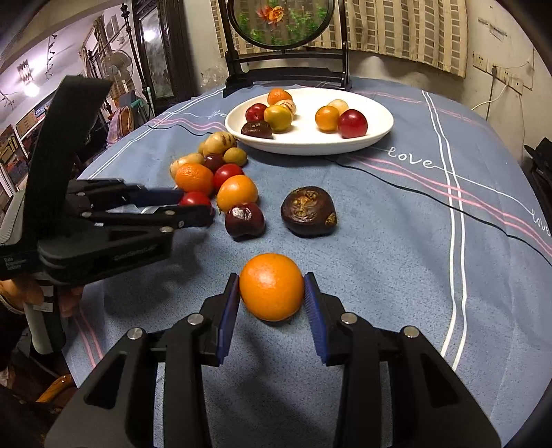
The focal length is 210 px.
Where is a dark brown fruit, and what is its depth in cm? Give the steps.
Position in the image: (307, 210)
Endpoints: (282, 218), (334, 206)
Apparent size = √((334 - 282)² + (218 - 206)²) = 53 px
Actual size ≈ 4.2 cm
Depth = focal length · actual size / apparent size = 210 · 4.2 / 53 = 16.6 cm
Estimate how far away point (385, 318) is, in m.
0.11
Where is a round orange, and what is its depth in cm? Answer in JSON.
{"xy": [276, 95], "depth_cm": 31.8}
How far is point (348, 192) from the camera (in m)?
0.19
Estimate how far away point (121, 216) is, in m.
0.10
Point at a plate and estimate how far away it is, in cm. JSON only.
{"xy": [319, 143], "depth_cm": 20.1}
